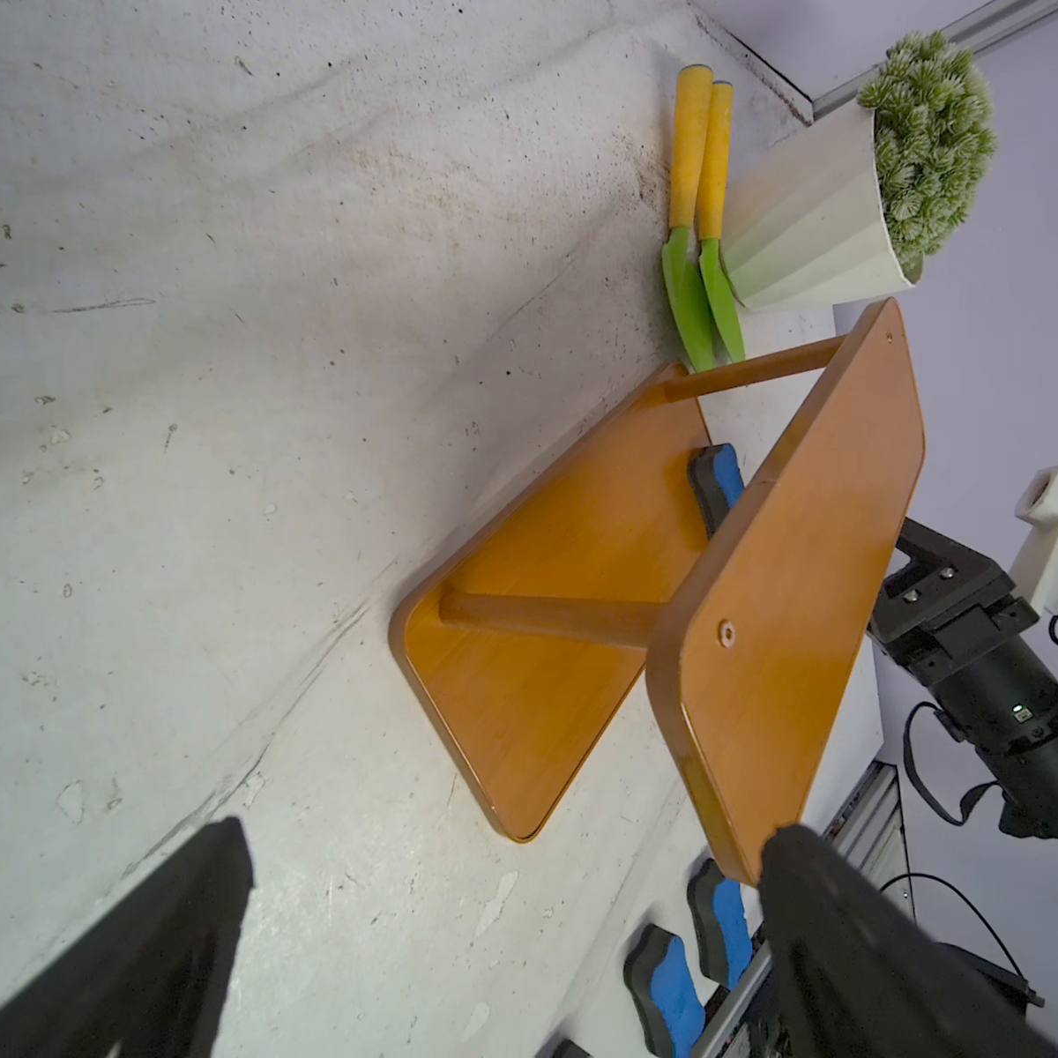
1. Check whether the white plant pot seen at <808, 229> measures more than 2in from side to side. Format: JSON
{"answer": true}
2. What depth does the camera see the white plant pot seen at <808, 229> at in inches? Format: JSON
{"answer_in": 17}
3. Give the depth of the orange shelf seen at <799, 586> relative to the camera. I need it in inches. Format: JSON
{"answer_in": 9}
